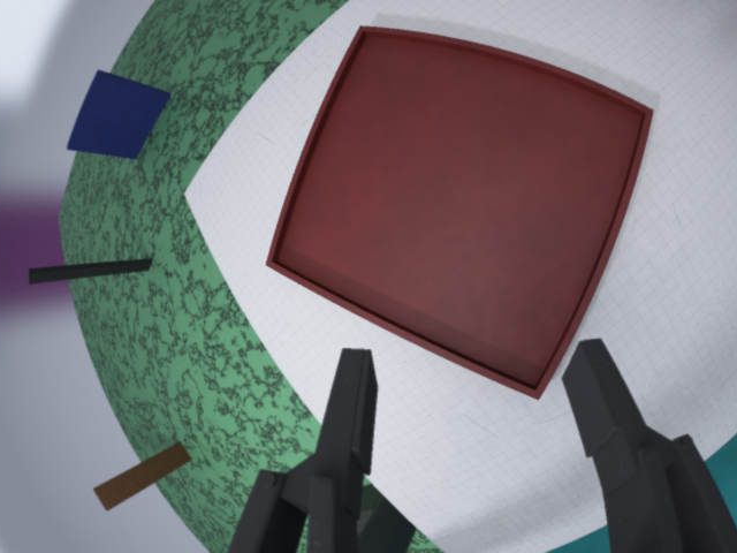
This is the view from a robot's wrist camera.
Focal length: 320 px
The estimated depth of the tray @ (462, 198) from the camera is twenty-six centimetres.
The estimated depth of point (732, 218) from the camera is fifteen centimetres.
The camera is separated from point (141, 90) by one hundred sixty-four centimetres.
